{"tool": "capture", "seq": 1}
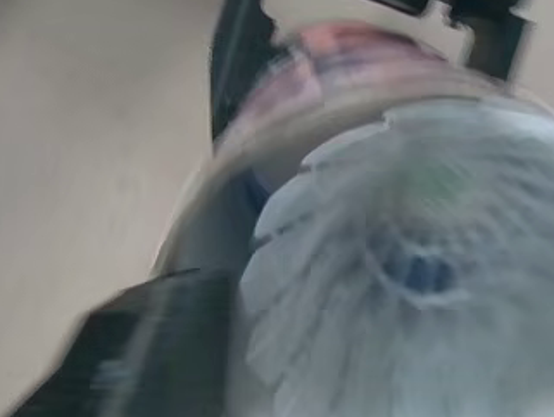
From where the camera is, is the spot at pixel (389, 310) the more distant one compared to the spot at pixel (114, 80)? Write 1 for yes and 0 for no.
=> 0
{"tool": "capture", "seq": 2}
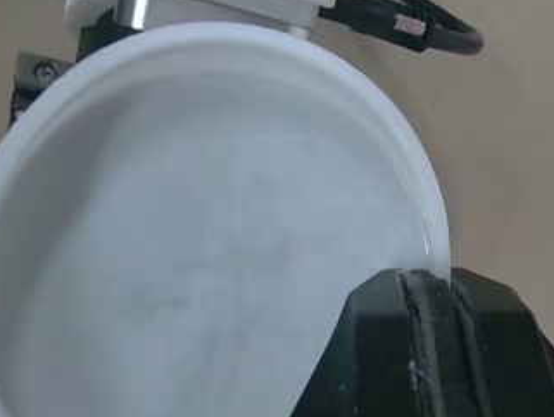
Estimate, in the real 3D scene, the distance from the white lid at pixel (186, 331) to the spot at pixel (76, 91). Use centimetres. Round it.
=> 4 centimetres
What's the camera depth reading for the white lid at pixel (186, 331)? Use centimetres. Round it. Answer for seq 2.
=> It's 11 centimetres away.
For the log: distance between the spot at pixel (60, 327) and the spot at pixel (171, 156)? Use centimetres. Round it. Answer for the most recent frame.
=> approx 3 centimetres
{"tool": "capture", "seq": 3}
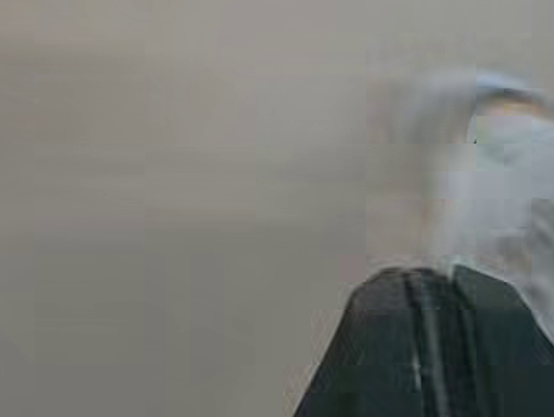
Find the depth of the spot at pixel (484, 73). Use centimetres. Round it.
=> Roughly 16 centimetres.
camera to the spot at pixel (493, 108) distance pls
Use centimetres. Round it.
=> Around 15 centimetres.
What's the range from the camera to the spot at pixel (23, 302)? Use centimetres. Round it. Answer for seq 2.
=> The spot at pixel (23, 302) sits about 10 centimetres away.
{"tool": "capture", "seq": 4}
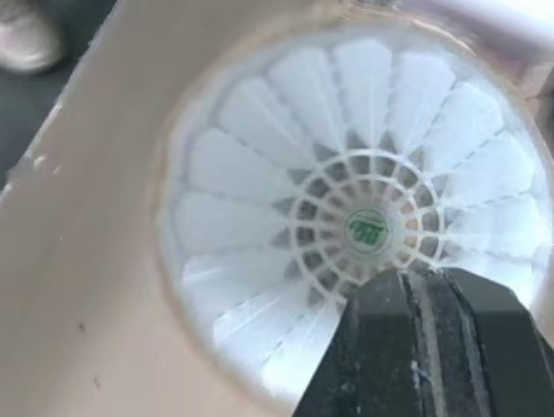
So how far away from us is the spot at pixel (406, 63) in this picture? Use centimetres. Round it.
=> The depth is 13 centimetres.
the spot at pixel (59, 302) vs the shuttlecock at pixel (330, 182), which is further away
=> The more distant is the spot at pixel (59, 302).
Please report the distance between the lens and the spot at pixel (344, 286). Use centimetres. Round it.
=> Estimated at 14 centimetres.
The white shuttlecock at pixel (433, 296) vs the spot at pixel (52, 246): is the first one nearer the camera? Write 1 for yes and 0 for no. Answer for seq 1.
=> 1
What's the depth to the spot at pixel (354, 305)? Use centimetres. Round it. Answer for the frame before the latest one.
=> About 8 centimetres.
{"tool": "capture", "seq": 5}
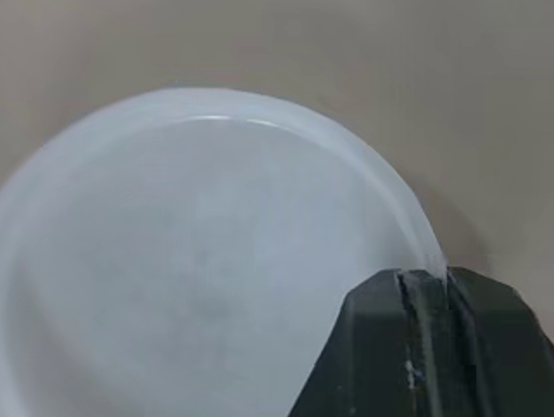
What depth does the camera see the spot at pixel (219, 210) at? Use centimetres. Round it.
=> The spot at pixel (219, 210) sits about 10 centimetres away.
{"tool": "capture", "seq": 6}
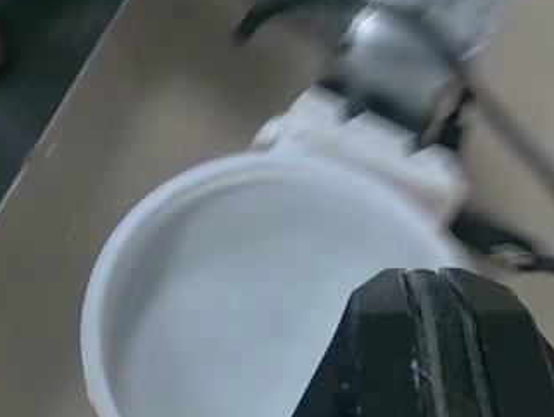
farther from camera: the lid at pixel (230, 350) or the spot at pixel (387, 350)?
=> The lid at pixel (230, 350) is the more distant one.
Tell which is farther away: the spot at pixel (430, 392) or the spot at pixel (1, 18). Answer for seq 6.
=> The spot at pixel (1, 18), it's more distant.
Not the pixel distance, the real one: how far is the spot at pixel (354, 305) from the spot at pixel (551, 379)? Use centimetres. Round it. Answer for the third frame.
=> About 2 centimetres apart.
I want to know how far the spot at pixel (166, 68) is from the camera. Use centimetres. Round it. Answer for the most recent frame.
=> Looks like 30 centimetres.
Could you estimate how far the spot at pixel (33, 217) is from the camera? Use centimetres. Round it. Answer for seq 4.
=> Somewhere near 25 centimetres.
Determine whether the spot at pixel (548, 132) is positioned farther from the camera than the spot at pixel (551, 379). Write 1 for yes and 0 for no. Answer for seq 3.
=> 1
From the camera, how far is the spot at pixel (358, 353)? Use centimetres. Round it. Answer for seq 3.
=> Depth: 7 centimetres.
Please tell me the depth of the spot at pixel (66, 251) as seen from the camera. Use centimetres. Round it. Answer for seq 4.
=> The spot at pixel (66, 251) sits about 25 centimetres away.
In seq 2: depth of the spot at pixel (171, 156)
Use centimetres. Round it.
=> Roughly 11 centimetres from the viewpoint.
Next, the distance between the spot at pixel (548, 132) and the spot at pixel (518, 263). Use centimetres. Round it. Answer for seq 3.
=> Looks like 4 centimetres.
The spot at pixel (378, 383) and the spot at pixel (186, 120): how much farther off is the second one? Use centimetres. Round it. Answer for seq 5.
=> 3 centimetres, approximately.
